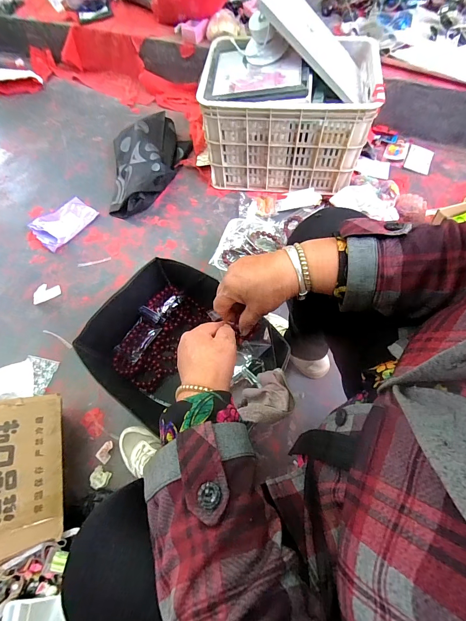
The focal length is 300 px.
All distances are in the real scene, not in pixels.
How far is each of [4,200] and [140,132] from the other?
1.972ft

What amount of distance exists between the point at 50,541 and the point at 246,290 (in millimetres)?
608

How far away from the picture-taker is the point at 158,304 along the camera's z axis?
815mm

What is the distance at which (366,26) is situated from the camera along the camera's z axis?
1137 mm

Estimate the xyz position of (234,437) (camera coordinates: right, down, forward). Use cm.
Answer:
(0.2, 11.2, 25.9)

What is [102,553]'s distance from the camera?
0.265m

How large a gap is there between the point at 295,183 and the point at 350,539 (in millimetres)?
1043

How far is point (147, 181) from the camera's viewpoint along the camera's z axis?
981 millimetres

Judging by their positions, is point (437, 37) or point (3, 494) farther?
point (437, 37)

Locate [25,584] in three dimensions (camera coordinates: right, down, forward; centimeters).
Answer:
(-37.8, 49.8, 53.7)

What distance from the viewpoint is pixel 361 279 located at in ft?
0.996

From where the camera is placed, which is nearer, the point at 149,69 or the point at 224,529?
the point at 224,529

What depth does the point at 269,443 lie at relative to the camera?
2.326ft

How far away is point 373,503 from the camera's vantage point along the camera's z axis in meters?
0.191

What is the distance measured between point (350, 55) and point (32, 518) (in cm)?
144.1

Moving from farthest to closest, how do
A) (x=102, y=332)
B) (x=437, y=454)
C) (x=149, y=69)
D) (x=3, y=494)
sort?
(x=149, y=69) > (x=102, y=332) > (x=3, y=494) > (x=437, y=454)

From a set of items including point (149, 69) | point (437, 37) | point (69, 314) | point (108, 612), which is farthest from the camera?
point (149, 69)

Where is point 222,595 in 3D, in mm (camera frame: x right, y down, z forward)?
(-7, 185, 191)

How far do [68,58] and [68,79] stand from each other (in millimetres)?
91

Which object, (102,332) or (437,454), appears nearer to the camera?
(437,454)

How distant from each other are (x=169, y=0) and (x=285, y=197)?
1.029 meters

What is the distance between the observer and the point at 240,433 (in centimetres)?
26.7

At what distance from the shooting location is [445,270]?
29.4 cm
